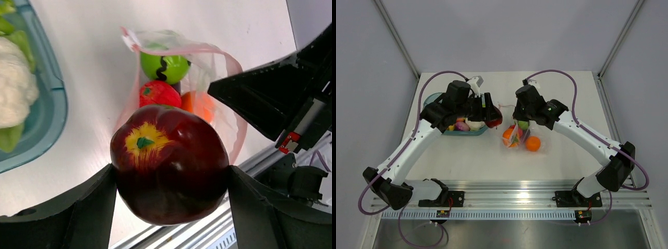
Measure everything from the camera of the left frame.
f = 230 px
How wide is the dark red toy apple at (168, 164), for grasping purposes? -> ~2.6 inches
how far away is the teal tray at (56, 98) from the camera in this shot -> ~11.2 inches
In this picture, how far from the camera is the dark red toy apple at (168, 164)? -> ~4.5 inches
